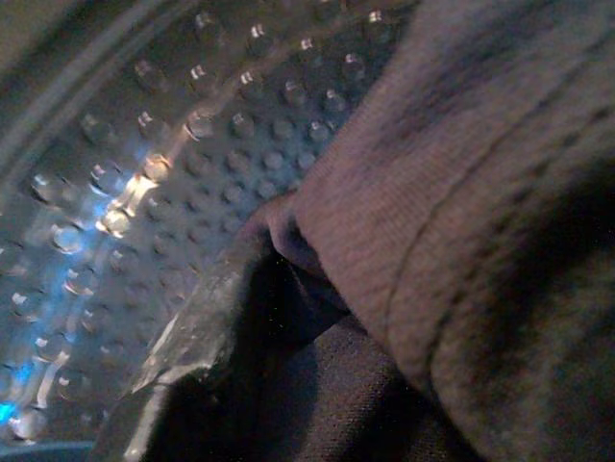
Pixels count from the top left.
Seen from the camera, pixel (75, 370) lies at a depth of 27.5 cm.
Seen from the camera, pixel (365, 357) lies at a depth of 6.8 cm.
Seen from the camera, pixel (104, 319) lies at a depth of 27.6 cm.
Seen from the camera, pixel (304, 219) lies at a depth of 6.3 cm.
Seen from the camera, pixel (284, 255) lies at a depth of 7.4 cm.
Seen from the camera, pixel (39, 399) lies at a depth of 27.3 cm.
